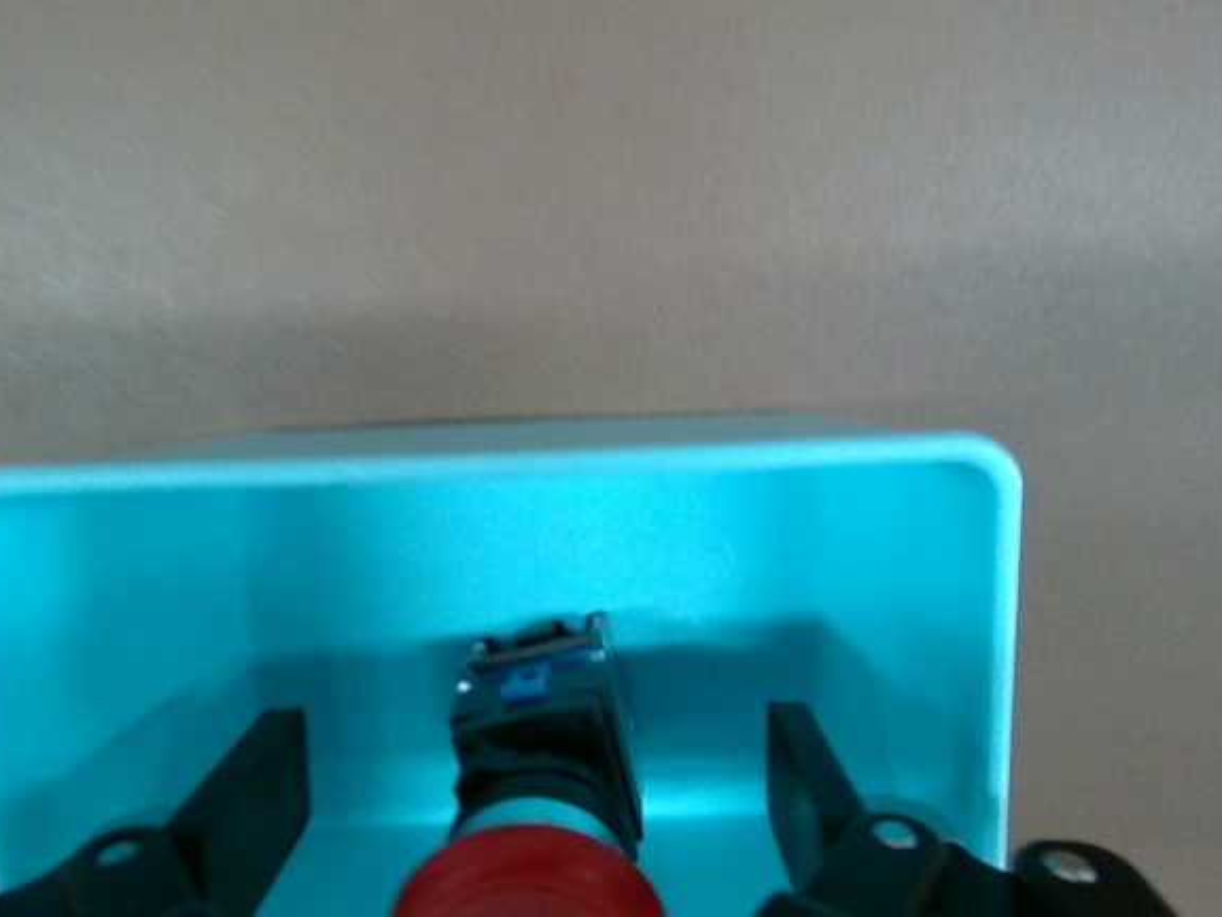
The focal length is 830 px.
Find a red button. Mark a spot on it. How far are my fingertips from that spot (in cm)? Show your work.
Where the fingertips would meet: at (540, 727), depth ≈ 16.4 cm
Red button: at (508, 869), depth ≈ 11.1 cm
Ahead = object depth - fingertip depth = 11.1 - 16.4 = -5.3 cm
Right of the fingertips ≈ -0.1 cm
Down from the fingertips ≈ -0.1 cm
Distance = sqrt(ahead^2 + right^2 + down^2) = sqrt((-5.3)^2 + (-0.1)^2 + (-0.1)^2) = 5.3 cm
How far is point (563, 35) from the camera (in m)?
0.165
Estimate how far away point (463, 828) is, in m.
0.122
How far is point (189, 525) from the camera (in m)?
0.159
